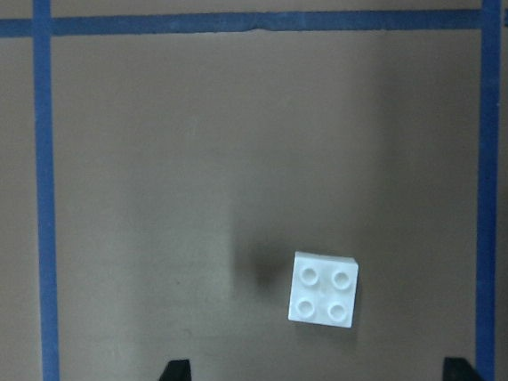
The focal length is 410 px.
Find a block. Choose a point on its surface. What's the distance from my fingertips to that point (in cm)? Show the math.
Where the fingertips would meet: at (319, 363), depth ≈ 16.0 cm
Block: at (323, 288), depth ≈ 20.3 cm
Ahead = object depth − fingertip depth = 20.3 − 16.0 = 4.3 cm
Right of the fingertips ≈ 0.5 cm
Down from the fingertips ≈ -2.1 cm
Straight-line distance = √(ahead² + right² + down²) = √(4.3² + 0.5² + (-2.1)²) = 4.8 cm
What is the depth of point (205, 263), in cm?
22.3
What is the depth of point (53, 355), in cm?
22.8
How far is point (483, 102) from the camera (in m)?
0.211
